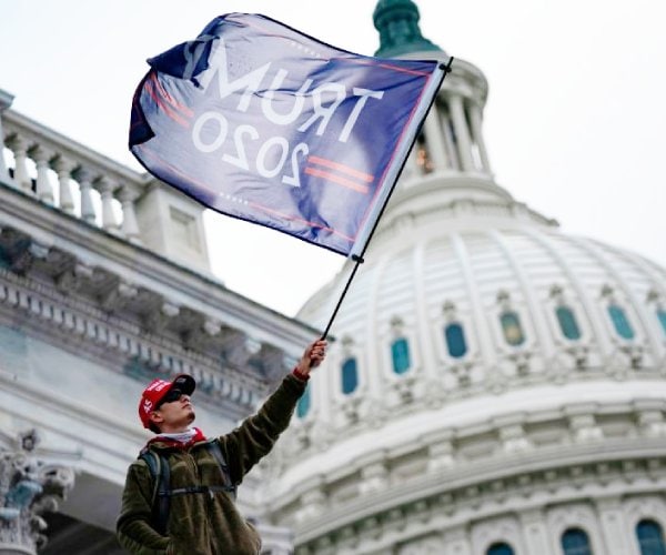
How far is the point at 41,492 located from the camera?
13828 mm

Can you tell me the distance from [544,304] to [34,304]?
61.8 m

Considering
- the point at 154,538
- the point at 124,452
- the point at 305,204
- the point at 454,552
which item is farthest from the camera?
the point at 454,552

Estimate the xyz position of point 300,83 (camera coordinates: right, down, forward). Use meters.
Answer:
(-0.18, -1.07, 9.92)

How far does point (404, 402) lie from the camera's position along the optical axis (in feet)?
233

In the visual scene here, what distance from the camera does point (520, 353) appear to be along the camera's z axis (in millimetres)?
72062

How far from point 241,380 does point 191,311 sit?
115cm

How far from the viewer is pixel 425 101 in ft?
32.6

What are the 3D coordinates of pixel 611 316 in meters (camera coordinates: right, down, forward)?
(11.61, 1.64, 74.75)

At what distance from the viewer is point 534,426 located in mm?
66875

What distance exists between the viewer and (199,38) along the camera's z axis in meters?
10.3

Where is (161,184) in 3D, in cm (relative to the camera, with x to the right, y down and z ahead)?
(-161, -87, 1684)

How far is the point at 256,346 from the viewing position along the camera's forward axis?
1617cm

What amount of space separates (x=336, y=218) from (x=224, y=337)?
6.93 meters

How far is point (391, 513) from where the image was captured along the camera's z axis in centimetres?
6512

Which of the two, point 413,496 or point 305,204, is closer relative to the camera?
point 305,204

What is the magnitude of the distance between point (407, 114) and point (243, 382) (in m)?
7.09

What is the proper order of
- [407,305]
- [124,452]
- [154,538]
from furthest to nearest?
[407,305]
[124,452]
[154,538]

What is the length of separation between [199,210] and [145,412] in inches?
404

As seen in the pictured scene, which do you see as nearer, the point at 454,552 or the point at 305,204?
the point at 305,204

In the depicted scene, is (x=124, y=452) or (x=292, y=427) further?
(x=292, y=427)

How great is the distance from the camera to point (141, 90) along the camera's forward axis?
395 inches

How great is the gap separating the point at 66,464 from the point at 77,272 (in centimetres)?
162
